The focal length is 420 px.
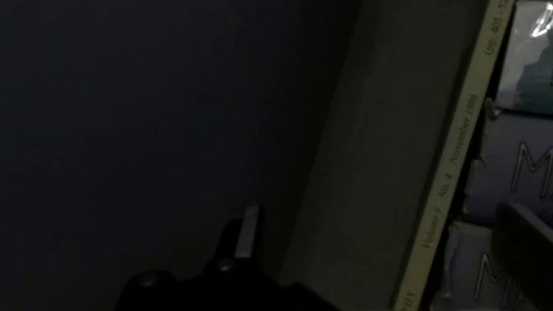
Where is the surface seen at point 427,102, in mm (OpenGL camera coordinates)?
(115, 40, -312)

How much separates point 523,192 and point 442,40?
193 millimetres

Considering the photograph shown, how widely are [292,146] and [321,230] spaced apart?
9.2 cm

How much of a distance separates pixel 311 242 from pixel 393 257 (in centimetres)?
6.6

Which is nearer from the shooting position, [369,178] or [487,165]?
[487,165]

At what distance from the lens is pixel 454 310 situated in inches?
6.22

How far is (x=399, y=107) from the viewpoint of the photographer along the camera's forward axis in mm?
320

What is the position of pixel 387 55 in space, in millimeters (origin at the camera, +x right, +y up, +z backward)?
(88, 78, -326)

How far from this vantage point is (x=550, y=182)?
0.146m

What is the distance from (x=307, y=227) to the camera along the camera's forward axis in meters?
0.342

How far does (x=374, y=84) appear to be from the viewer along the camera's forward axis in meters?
0.328

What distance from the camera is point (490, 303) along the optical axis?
153mm

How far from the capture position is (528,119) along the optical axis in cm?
15.0

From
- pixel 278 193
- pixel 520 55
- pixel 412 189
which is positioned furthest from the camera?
pixel 412 189

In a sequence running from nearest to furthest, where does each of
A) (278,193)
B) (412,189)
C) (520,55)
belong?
(520,55) < (278,193) < (412,189)

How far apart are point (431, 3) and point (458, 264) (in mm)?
228

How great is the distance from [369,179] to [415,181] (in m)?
0.034

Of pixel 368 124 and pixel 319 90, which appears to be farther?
pixel 368 124

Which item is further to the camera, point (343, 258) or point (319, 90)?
point (343, 258)

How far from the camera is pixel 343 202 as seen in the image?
1.091 feet

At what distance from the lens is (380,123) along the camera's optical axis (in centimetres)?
32.5

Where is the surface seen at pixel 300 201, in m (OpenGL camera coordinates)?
(0.020, -0.038, -0.338)

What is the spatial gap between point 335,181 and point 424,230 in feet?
0.566
